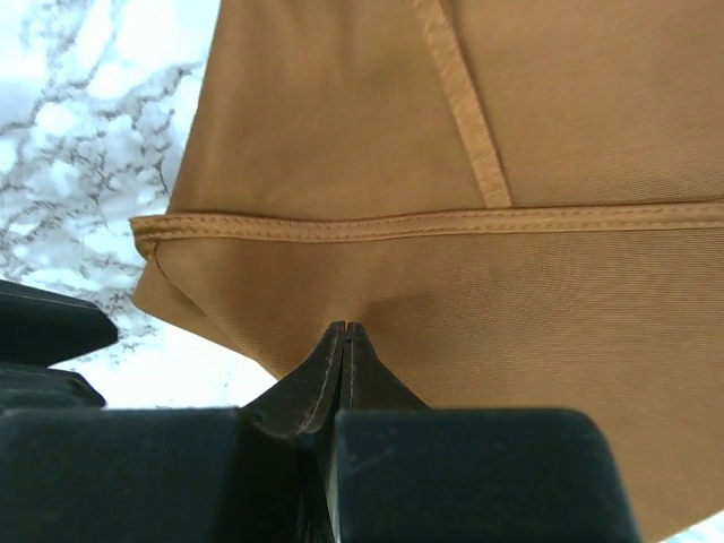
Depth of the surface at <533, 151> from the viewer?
13.7cm

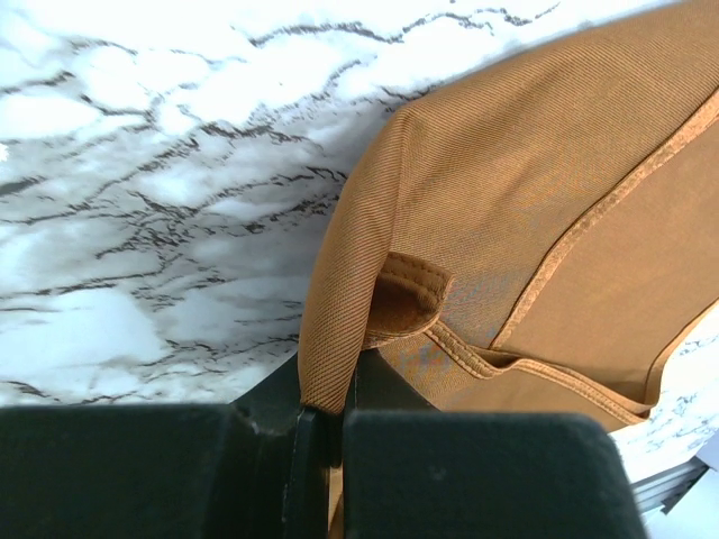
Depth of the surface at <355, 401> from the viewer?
8.2cm

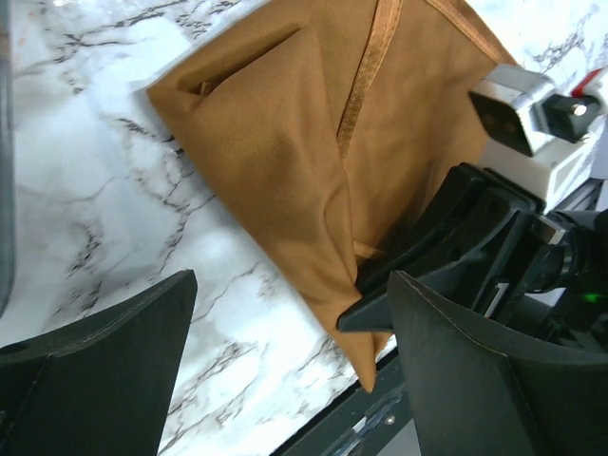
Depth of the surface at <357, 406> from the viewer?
33.1cm

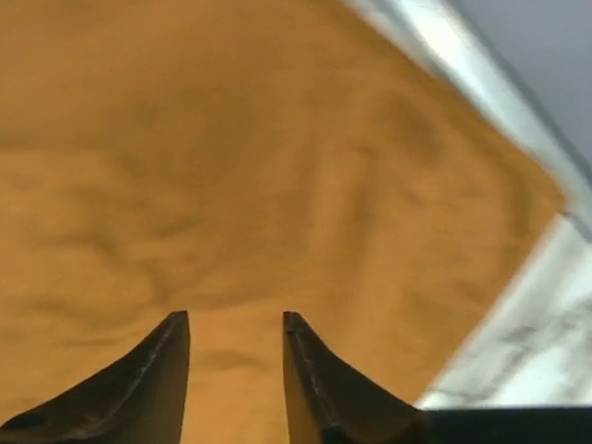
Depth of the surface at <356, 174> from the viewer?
21.9cm

